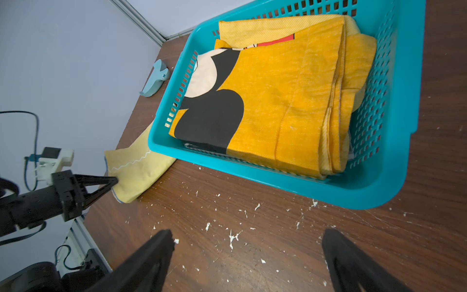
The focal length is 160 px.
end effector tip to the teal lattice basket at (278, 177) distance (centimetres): 8.4
